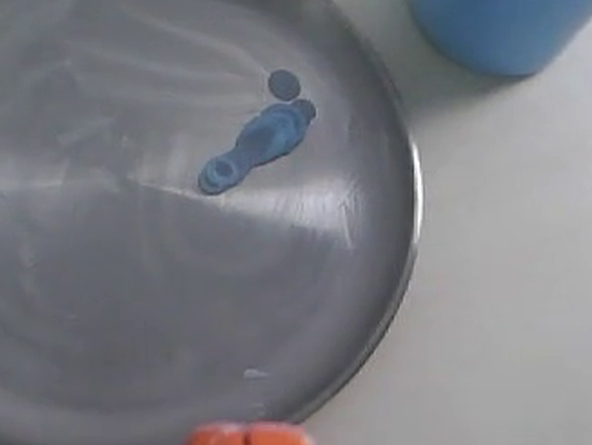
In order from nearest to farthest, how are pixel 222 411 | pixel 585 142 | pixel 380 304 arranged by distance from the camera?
pixel 222 411 < pixel 380 304 < pixel 585 142

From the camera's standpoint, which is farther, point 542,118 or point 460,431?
point 542,118

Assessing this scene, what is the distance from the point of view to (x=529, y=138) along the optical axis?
0.440 m

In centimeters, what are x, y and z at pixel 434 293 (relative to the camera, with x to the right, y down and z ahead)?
(6.1, 3.1, 39.8)

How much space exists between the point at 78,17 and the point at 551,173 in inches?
9.20

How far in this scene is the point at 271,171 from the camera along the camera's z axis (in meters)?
0.405

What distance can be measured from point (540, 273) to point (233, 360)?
14.8 centimetres

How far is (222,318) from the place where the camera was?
37.3 cm

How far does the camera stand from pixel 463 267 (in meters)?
0.406

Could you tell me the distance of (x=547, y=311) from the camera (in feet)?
1.330

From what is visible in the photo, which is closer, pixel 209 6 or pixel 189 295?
pixel 189 295

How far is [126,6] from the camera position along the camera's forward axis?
1.388 ft

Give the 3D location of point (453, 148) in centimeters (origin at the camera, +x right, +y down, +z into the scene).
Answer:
(7.4, -3.5, 43.0)

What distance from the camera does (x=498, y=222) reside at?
1.373ft

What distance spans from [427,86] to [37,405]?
0.236m

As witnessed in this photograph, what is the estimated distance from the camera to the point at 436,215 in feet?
1.358

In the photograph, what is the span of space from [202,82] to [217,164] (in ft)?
0.140

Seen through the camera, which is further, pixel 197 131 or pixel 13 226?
pixel 197 131

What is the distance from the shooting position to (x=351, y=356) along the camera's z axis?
0.368m

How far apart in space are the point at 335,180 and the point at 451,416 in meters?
0.115

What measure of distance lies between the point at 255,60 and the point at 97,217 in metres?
0.109

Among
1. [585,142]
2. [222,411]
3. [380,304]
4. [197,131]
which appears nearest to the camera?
[222,411]

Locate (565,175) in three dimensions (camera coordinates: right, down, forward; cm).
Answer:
(12.8, -2.2, 43.6)
